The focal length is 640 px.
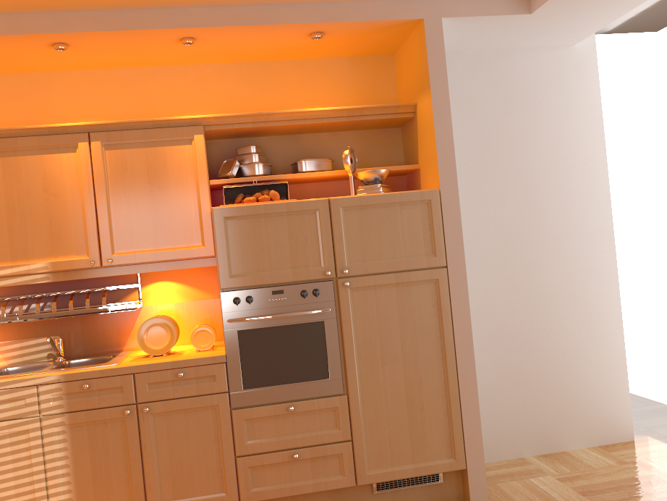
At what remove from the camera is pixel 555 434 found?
13.6ft

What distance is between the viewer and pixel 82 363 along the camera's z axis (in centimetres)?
351

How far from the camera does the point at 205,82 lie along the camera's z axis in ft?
12.5

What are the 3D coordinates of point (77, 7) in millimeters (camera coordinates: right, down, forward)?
(-1226, -1163, 3060)

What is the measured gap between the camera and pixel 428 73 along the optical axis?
11.2 feet

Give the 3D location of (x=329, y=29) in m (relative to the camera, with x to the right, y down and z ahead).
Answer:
(-0.02, -1.18, 3.43)

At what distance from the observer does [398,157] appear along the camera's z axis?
3.99 metres

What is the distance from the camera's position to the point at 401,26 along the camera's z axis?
11.5 feet

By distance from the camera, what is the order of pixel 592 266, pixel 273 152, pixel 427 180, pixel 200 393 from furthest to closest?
1. pixel 592 266
2. pixel 273 152
3. pixel 427 180
4. pixel 200 393

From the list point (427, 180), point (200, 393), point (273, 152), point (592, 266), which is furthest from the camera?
point (592, 266)

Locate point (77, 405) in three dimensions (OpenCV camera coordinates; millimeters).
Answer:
(-1238, 746, 3073)

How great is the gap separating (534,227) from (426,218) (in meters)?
1.08

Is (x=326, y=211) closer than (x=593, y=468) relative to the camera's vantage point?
Yes

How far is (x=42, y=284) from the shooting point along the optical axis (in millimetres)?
3620

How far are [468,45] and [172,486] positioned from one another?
3.03 meters

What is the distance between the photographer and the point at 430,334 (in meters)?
3.39

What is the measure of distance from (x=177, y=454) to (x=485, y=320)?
2035 millimetres

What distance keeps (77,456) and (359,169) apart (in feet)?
6.84

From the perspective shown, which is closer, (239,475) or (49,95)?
(239,475)

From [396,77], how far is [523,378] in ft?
6.76

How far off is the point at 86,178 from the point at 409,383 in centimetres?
201

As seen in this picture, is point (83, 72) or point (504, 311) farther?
point (504, 311)

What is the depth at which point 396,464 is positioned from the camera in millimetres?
3347
